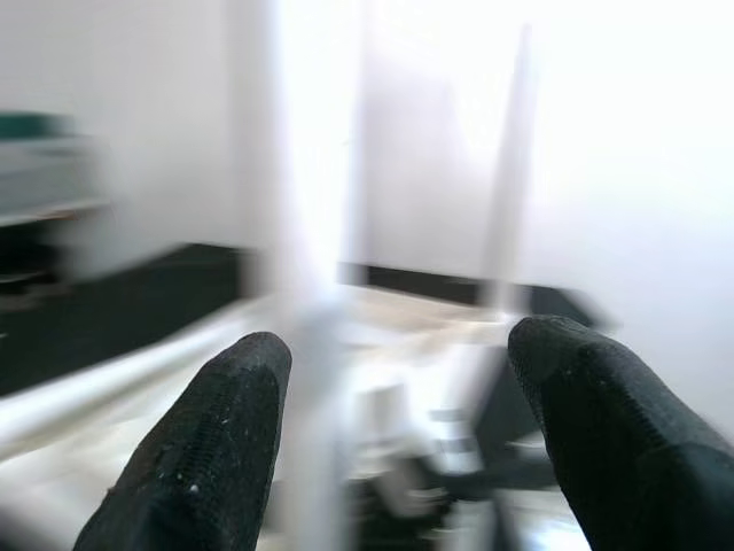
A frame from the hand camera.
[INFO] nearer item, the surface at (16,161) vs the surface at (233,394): surface at (233,394)
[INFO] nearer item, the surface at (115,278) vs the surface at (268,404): surface at (268,404)
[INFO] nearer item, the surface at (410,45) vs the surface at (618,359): surface at (618,359)
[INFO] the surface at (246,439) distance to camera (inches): 3
